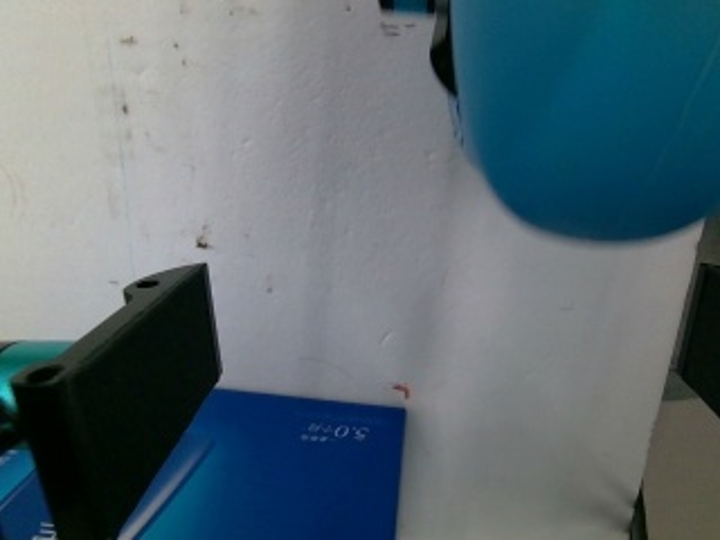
The camera sees the blue box at 277,462 at a depth of 234 mm.
The camera sees the spot at 88,365 at a depth of 66 mm.
The camera sees the spot at 106,86 at a depth of 253 mm.
